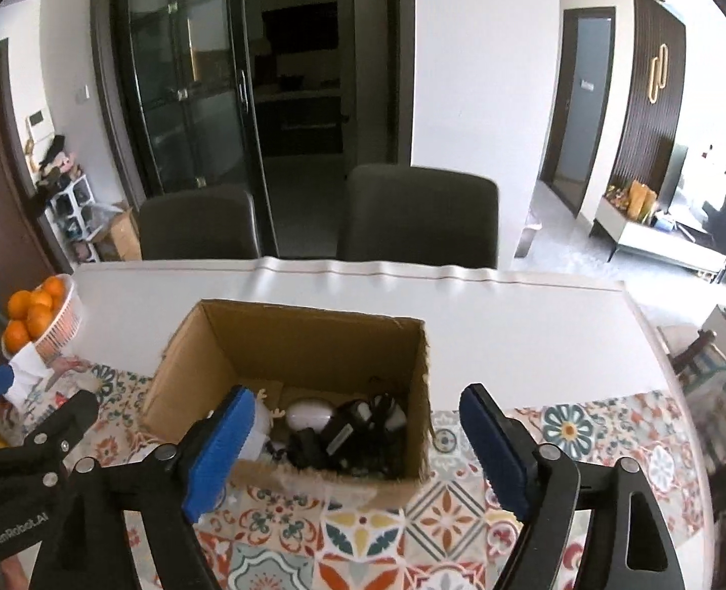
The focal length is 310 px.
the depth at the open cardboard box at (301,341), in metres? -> Measured from the camera, the open cardboard box at (301,341) is 0.317 m away.
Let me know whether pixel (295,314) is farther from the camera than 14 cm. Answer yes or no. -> Yes
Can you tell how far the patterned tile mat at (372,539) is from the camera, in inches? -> The estimated depth of the patterned tile mat at (372,539) from the camera is 10.0 in.
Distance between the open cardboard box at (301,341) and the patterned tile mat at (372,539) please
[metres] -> The distance of the open cardboard box at (301,341) from the patterned tile mat at (372,539) is about 0.230 m.
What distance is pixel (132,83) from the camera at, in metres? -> Seen from the camera, pixel (132,83) lies at a depth of 1.006 m.
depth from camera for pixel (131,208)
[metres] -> In camera coordinates, pixel (131,208) has a depth of 1.427 m.
